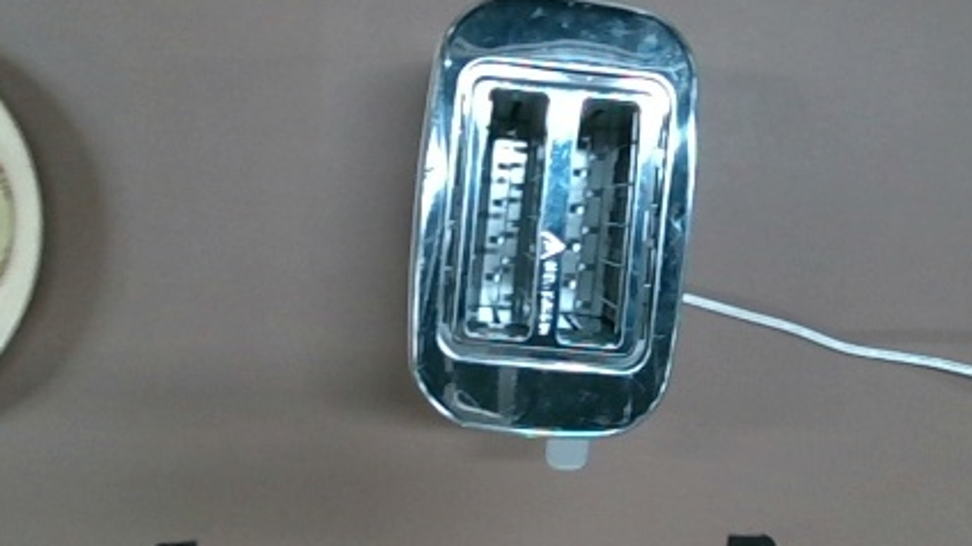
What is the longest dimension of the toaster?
24.3 centimetres
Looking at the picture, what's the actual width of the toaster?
15.4 centimetres
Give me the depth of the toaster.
50.0 centimetres
